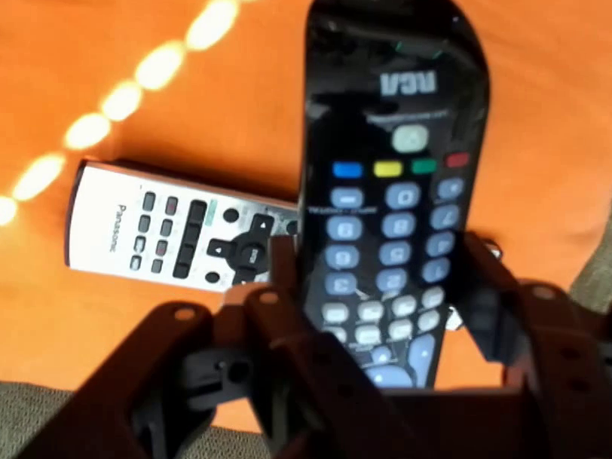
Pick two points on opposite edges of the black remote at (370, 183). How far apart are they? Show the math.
Real size: about 4.5 cm
Endpoints: (302, 180), (472, 188)
Apparent size = sqrt((472 - 302)^2 + (188 - 180)^2) = 170 px
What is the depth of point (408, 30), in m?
0.13
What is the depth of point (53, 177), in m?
0.24
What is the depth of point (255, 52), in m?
0.21
